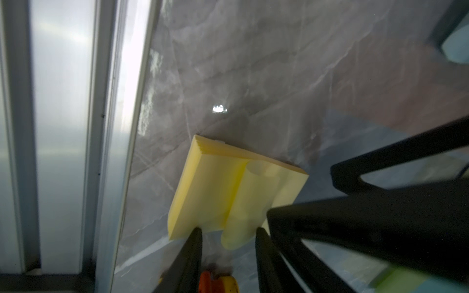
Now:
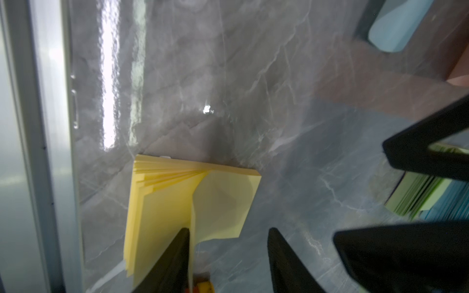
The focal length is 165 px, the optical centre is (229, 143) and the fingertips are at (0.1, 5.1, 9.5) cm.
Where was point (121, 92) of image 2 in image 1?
[193, 68]
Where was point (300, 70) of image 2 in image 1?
[366, 70]
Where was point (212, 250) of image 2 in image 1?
[240, 245]
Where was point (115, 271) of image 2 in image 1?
[147, 252]
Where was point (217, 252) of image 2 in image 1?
[244, 248]
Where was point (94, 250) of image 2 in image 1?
[132, 227]
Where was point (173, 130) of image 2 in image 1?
[233, 115]
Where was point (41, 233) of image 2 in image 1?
[85, 202]
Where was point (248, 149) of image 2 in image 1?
[299, 146]
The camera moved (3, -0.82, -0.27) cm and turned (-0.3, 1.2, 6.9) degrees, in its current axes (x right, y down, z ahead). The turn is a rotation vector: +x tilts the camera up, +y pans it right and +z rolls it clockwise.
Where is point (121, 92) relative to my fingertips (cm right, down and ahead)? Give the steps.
Same point in image 1: (193, 68)
Lens distortion: small
Corrected for the turn = (193, 68) rotated by (0.3, -1.2, -6.9) degrees = (180, 72)
Shift in x = 180 - 121 = 59 px
Pixels from centre = 180 - 229 = -49 px
Depth = (focal length * move right - pixels from centre * move ahead) / shift = (165 * 3 - (-49) * (-0.27)) / 59 = (495 - 13.23) / 59 = 481.77 / 59 = 8.2 cm
Right of the camera ≈ -5.4 cm
Down from the camera ≈ -2.3 cm
From the fingertips = (right, down, depth) - fingertips = (-5.4, -2.3, 8.2) - (0.1, 5.1, 9.5) = (-5.5, -7.4, -1.3) cm
Between the fingers? no
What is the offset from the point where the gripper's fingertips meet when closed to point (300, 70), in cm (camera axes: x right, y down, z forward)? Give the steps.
Same point in image 1: (366, 70)
Lens distortion: small
Corrected for the turn = (366, 70) rotated by (0.3, -1.2, -6.9) degrees = (351, 55)
Shift in x = 351 - 300 = 51 px
Pixels from centre = 351 - 229 = 122 px
Depth = (focal length * move right - pixels from centre * move ahead) / shift = (165 * 3 - 122 * (-0.27)) / 51 = (495 - (-32.94)) / 51 = 527.94 / 51 = 10.4 cm
Right of the camera ≈ 4.5 cm
Down from the camera ≈ -4.3 cm
From the fingertips = (right, down, depth) - fingertips = (4.5, -4.3, 10.4) - (0.1, 5.1, 9.5) = (4.4, -9.4, 0.9) cm
Between the fingers? no
